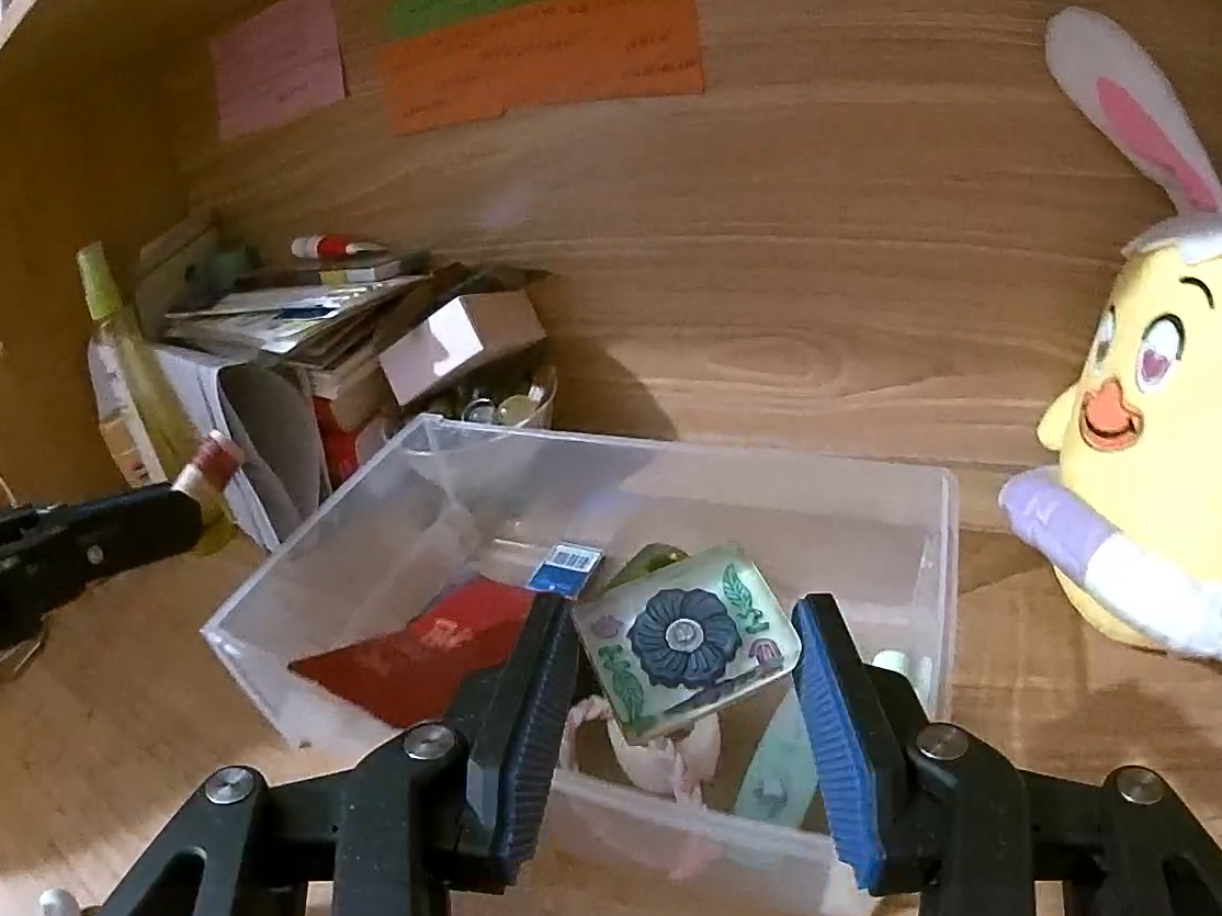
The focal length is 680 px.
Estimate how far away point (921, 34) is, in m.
0.257
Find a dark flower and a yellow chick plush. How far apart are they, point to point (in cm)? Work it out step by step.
Dark flower: pixel (687, 637), depth ≈ 11.5 cm
Yellow chick plush: pixel (1204, 429), depth ≈ 17.8 cm
Difference across the image ≈ 18.0 cm
Depth difference = 17.8 − 11.5 = 6.3 cm
Straight-line distance = √(difference across the image² + depth difference²) = √(18.0² + 6.3²) = 19.1 cm
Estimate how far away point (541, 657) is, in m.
0.099
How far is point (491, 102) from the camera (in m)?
0.340
